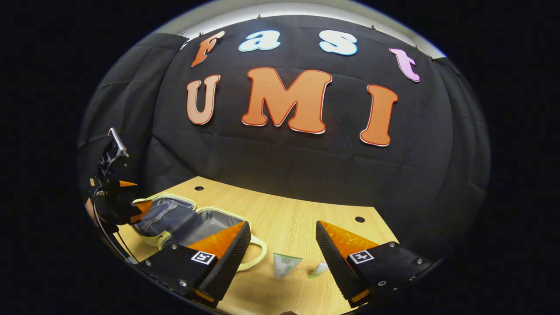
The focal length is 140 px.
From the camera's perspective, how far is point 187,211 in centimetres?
40.0

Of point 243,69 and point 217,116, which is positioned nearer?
point 243,69

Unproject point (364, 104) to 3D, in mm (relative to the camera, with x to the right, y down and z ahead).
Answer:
(327, -287, 427)

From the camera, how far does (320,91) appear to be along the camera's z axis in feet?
1.472

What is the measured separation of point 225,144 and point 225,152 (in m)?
0.053

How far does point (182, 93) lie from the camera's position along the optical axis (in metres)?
0.572

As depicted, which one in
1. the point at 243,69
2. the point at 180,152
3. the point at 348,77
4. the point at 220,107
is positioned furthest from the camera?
the point at 180,152

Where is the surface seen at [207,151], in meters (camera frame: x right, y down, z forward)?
(-0.387, -0.123, 0.708)

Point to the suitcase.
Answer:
[188, 218]

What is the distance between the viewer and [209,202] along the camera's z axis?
23.97 inches

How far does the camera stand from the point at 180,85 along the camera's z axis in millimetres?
555

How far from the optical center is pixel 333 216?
0.598 meters

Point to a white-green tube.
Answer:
(285,264)

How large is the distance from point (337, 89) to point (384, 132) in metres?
0.266

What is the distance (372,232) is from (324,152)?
1.465 feet

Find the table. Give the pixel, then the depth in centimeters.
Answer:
(284,205), 66.3 centimeters

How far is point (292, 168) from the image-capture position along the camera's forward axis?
2.047 ft

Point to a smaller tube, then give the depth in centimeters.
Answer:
(318, 271), 25.7 centimeters

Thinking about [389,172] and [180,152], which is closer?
[389,172]

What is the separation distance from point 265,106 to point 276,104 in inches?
1.89

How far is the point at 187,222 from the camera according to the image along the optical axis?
0.363m
